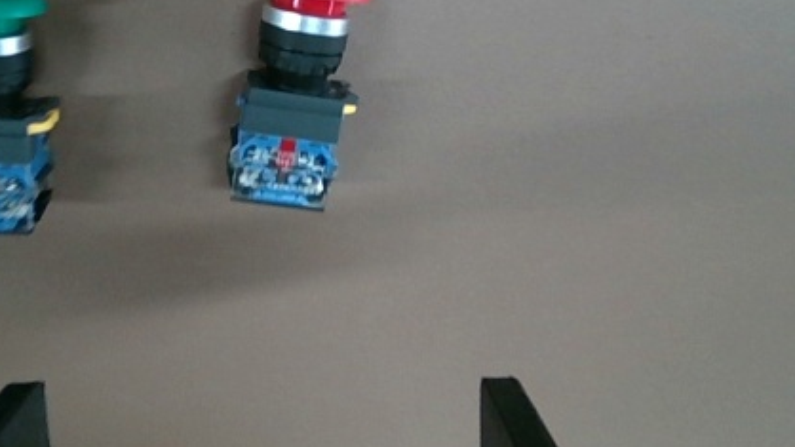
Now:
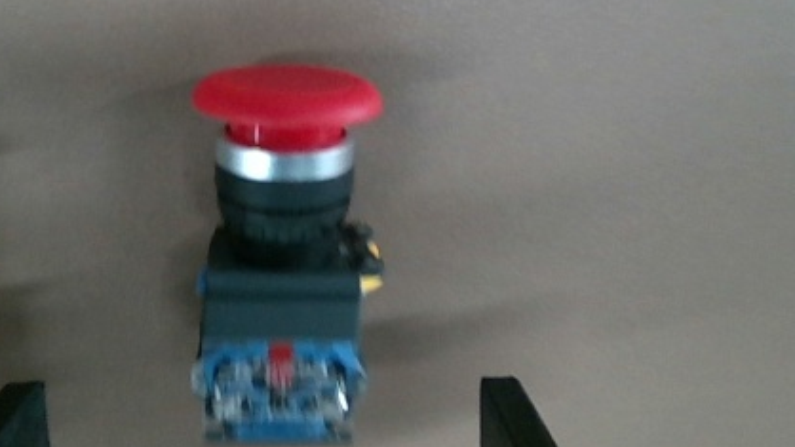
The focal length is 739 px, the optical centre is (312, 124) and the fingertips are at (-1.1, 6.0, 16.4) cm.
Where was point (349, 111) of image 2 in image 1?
out of view
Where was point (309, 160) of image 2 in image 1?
[323, 23]
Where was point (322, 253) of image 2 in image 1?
[321, 86]
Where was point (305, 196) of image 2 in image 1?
[318, 45]
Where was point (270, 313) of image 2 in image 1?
[284, 118]
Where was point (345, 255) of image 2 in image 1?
[334, 93]
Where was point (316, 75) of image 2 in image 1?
out of view
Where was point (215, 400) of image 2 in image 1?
[242, 171]
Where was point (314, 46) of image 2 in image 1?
out of view
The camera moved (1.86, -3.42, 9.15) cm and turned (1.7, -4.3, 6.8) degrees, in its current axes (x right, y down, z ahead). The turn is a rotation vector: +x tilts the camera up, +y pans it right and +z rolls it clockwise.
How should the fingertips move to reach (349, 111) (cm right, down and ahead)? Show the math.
Same point in image 1: out of view, so can't triangulate
Depth ≈ 14.8 cm
Right of the camera = (x − centre x) × depth ÷ focal length = (349 − 312) × 14.8 ÷ 739 = 0.7 cm
Down from the camera = (y − centre y) × depth ÷ focal length = (111 − 124) × 14.8 ÷ 739 = -0.3 cm
From the fingertips = (right, down, depth) − fingertips = (0.7, -0.3, 14.8) − (-1.1, 6.0, 16.4) = (1.8, -6.3, -1.6) cm
Would closing now pinch that exact spot? no
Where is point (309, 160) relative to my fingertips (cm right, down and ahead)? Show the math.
Same point in image 1: (323, 23)
Lens distortion: small
Without the rotation = (323, 23) rotated by (-1.7, 4.3, -6.8) degrees = (368, 41)
Disparity in y = 41 − 160 = -119 px
Pixels from centre = 41 − 124 = -83 px
Depth = (focal length × move down − pixels from centre × move ahead) ÷ disparity = (739 × (-3.42) − (-83) × 9.15) ÷ (-119) = (-2527.38 − (-759.45)) ÷ (-119) = -1767.93 ÷ (-119) = 14.9 cm
Right of the camera = (x − centre x) × depth ÷ focal length = (309 − 312) × 14.9 ÷ 739 = -0.1 cm
Down from the camera = (y − centre y) × depth ÷ focal length = (160 − 124) × 14.9 ÷ 739 = 0.7 cm
From the fingertips = (right, down, depth) − fingertips = (-0.1, 0.7, 14.9) − (-1.1, 6.0, 16.4) = (1.0, -5.3, -1.5) cm
Would closing now pinch that exact spot? no
